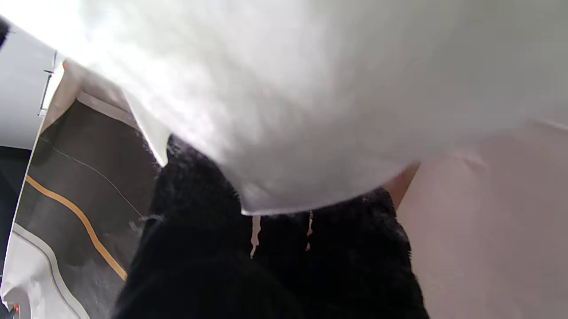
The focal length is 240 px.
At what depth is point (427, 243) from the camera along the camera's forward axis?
13.13 inches

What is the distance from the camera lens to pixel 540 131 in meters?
0.298

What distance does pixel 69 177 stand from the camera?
0.748m

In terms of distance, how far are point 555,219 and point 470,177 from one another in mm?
96

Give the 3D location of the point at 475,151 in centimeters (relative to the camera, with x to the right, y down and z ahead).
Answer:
(26.4, -2.5, 32.4)

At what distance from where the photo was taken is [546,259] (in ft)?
0.913

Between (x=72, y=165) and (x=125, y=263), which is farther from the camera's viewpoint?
(x=72, y=165)

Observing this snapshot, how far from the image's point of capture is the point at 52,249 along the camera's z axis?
30.73 inches

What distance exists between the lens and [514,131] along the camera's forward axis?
308 millimetres

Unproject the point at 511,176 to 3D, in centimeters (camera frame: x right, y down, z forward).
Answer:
(29.5, 0.8, 30.4)

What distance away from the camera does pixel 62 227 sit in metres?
0.762

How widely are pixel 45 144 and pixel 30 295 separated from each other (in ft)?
1.752

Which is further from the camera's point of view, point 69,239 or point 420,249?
point 69,239

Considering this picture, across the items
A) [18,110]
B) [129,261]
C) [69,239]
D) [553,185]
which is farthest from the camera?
[18,110]

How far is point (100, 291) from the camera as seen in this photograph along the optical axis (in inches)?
24.93

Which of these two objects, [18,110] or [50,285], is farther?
[18,110]

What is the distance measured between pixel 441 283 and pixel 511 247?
0.093 metres

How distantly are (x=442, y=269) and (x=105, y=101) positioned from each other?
2.898 ft

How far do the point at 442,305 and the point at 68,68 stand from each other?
1.087 metres

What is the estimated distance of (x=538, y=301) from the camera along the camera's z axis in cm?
27.7

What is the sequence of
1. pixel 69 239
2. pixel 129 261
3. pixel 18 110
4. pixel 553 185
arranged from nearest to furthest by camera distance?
1. pixel 553 185
2. pixel 129 261
3. pixel 69 239
4. pixel 18 110

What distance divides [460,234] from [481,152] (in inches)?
4.42

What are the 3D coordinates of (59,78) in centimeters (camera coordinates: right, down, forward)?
(-69.3, -28.9, 75.4)
